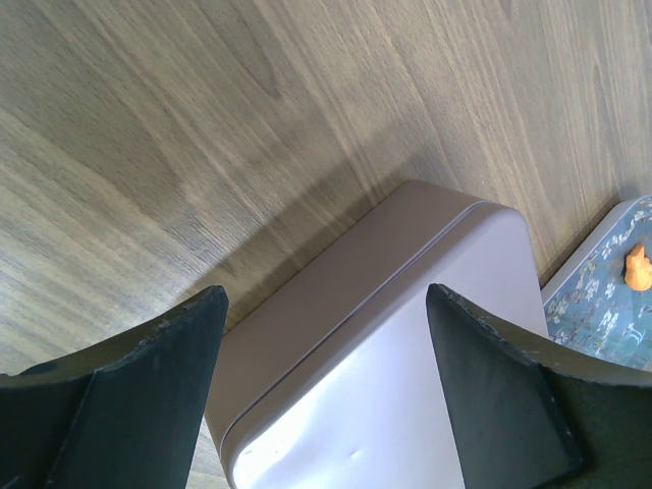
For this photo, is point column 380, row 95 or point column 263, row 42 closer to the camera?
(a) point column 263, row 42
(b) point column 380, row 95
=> (a)
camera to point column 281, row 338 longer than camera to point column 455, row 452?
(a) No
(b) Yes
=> (a)
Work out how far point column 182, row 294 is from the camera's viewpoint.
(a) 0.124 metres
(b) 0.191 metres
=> (b)
